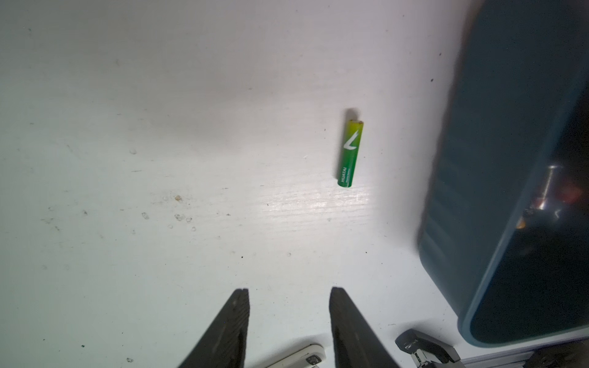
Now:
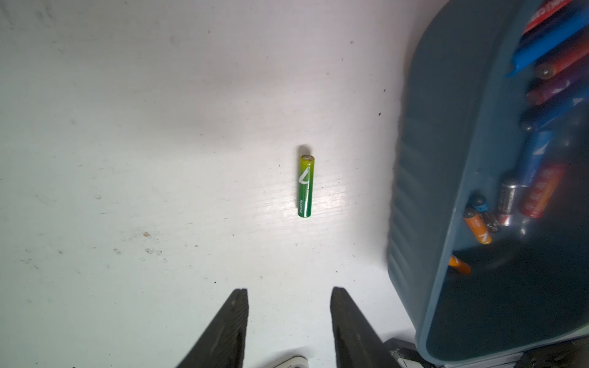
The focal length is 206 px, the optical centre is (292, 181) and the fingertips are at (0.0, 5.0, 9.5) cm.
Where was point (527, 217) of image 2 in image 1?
[561, 202]
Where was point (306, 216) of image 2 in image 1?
[347, 186]
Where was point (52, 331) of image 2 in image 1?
[65, 302]
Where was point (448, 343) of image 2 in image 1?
[486, 327]
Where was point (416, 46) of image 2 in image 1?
[478, 11]
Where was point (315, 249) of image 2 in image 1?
[348, 225]
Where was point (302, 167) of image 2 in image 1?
[349, 132]
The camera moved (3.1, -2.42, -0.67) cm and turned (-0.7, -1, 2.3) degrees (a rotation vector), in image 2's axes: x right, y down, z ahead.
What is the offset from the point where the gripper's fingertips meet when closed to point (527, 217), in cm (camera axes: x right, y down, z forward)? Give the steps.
Match in image 1: (561, 202)
Lens distortion: small
Without the rotation = (561, 202) rotated by (0.7, 1, -2.3) degrees = (571, 189)
Disparity in x = 571 - 527 = 44 px
Pixels from centre = 571 - 292 = 279 px
Depth = (focal length * move right - pixels from centre * move ahead) / disparity = (206 * 3.1 - 279 * (-0.67)) / 44 = (638.6 - (-186.93)) / 44 = 825.53 / 44 = 18.8 cm
Right of the camera: about 21.5 cm
Down from the camera: about 3.0 cm
Offset = (right, down, depth) - fingertips = (21.5, 3.0, 18.8) - (0.0, 5.0, 9.5) = (21.5, -2.0, 9.3) cm
Between the fingers? no
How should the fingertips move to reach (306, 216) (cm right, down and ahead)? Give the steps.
Match in image 1: (347, 186)
Lens distortion: small
Without the rotation = (347, 186) rotated by (0.7, 1, -2.3) degrees = (351, 181)
Disparity in x = 351 - 306 = 45 px
Pixels from centre = 351 - 292 = 59 px
Depth = (focal length * move right - pixels from centre * move ahead) / disparity = (206 * 3.1 - 59 * (-0.67)) / 45 = (638.6 - (-39.53)) / 45 = 678.13 / 45 = 15.1 cm
Right of the camera: about 1.0 cm
Down from the camera: about 2.4 cm
Offset = (right, down, depth) - fingertips = (1.0, 2.4, 15.1) - (0.0, 5.0, 9.5) = (1.0, -2.6, 5.6) cm
Between the fingers? no
